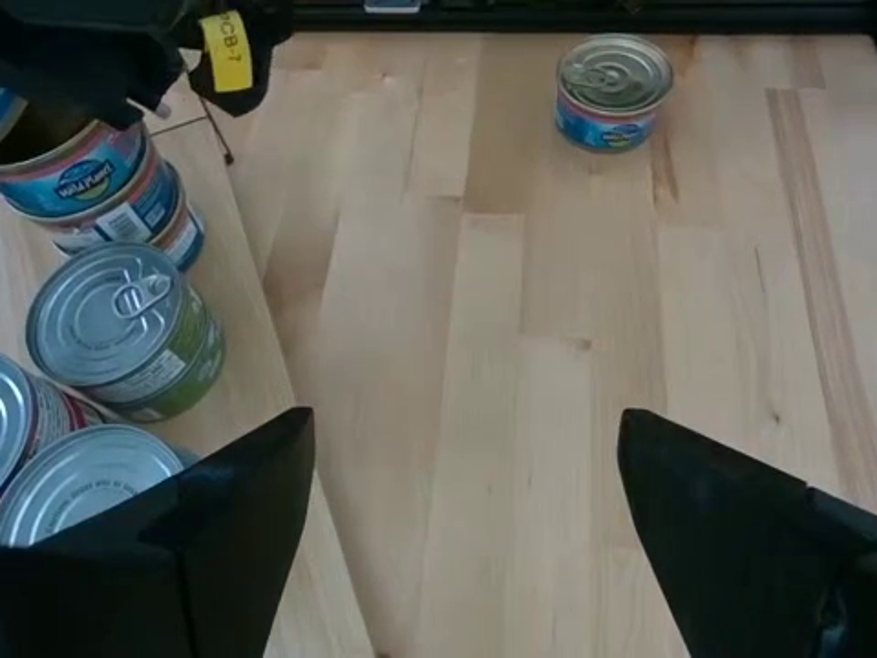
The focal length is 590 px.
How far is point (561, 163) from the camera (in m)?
0.458
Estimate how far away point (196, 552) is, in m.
0.062
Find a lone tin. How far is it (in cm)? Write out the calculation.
Pixel: (612, 92)
Edge pixels: (609, 150), (618, 35)
Size in pixels = √((618 - 609)² + (150 - 35)²) = 115 px
True size ≈ 8.7 cm
Depth = focal length × true size / size in pixels = 590 × 8.7 / 115 = 44.6 cm
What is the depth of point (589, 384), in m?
0.376
